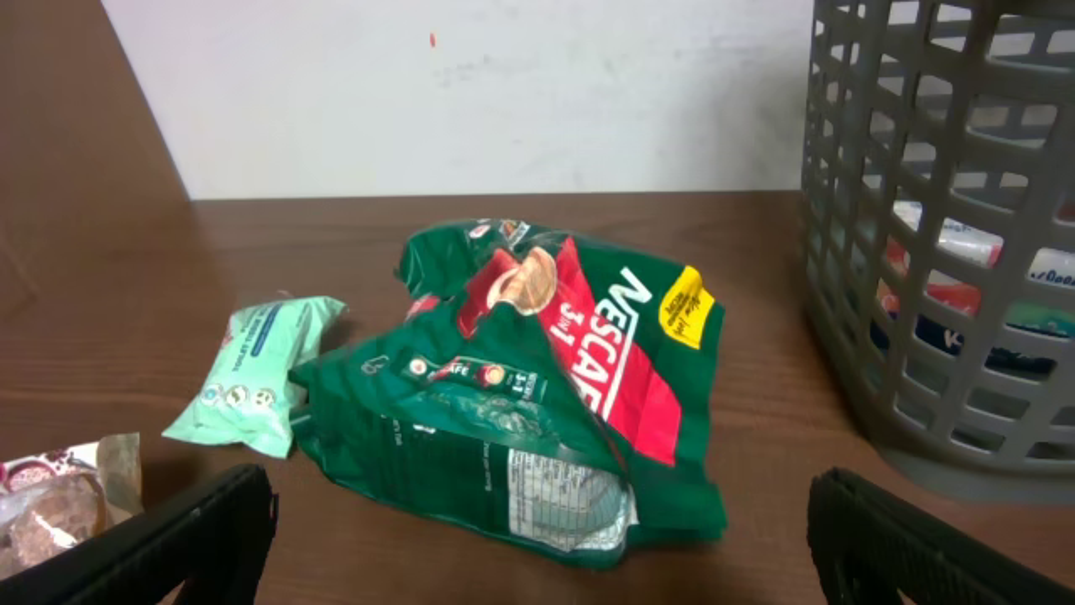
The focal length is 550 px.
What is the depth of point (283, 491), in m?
0.30
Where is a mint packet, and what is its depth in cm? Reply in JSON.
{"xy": [244, 402], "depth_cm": 32.6}
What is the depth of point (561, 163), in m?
0.60
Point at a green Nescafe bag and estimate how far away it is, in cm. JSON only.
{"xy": [509, 419], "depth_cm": 23.3}
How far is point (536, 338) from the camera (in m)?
0.27
